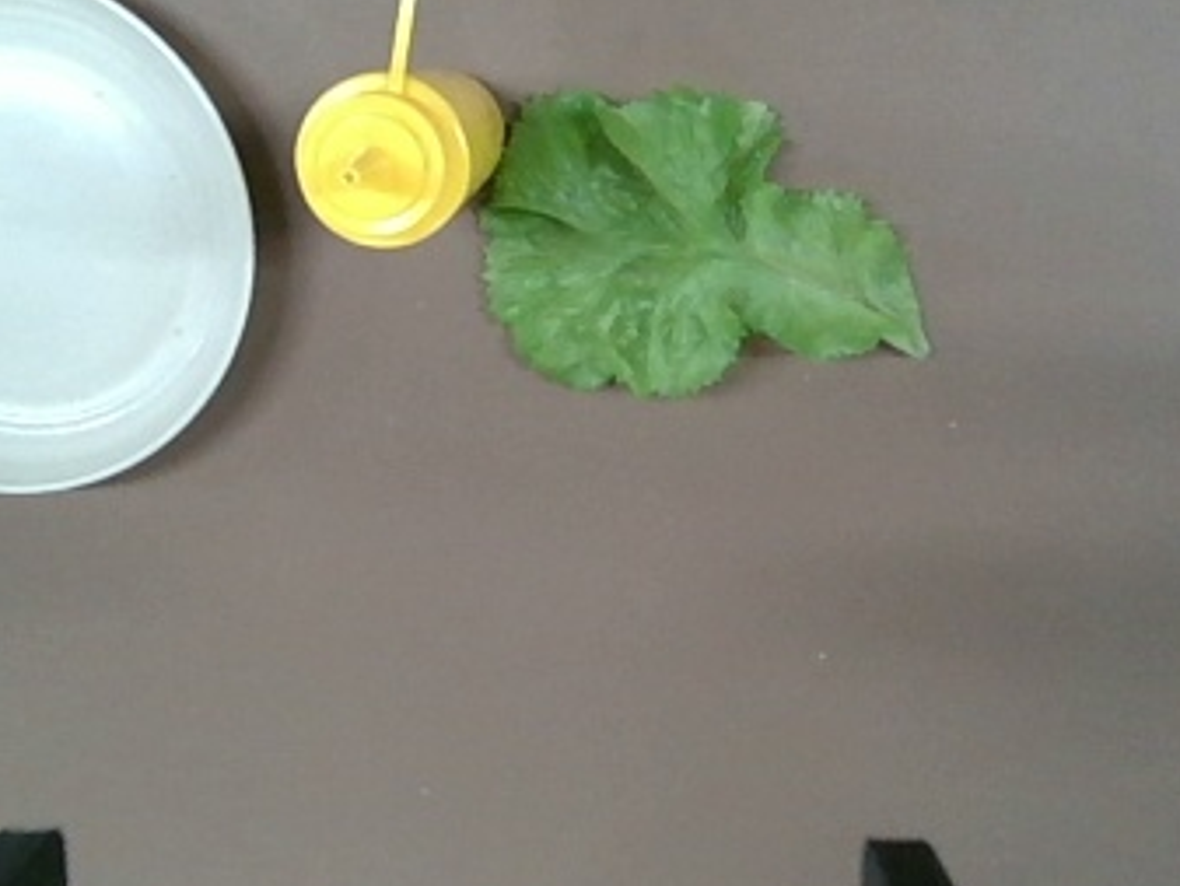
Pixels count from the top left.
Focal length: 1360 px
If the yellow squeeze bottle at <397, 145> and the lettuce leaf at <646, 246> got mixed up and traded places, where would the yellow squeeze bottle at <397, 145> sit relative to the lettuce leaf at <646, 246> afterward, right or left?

right

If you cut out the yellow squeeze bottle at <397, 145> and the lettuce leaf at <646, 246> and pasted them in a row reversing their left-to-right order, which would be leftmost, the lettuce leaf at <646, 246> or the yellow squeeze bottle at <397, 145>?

the lettuce leaf

